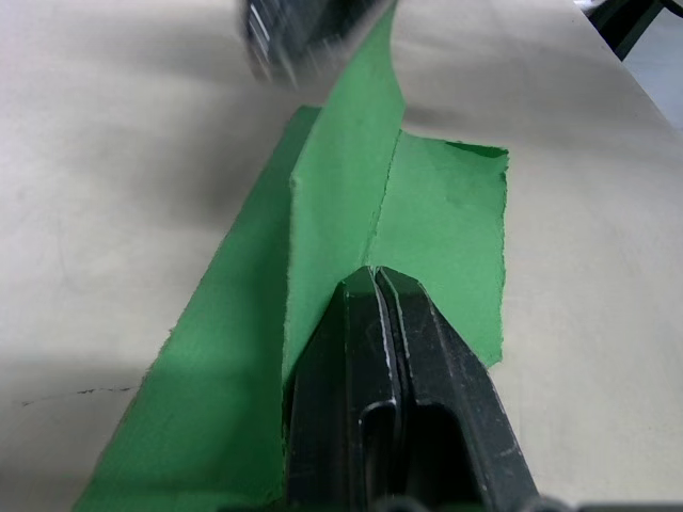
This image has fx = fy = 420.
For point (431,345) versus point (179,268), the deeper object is point (179,268).
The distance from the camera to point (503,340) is 96 mm.
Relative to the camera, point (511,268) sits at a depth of 110 mm.
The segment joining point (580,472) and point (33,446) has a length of 101 mm.
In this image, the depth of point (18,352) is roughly 84 mm.
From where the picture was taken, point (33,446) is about 75 mm away.
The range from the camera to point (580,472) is 80 mm.
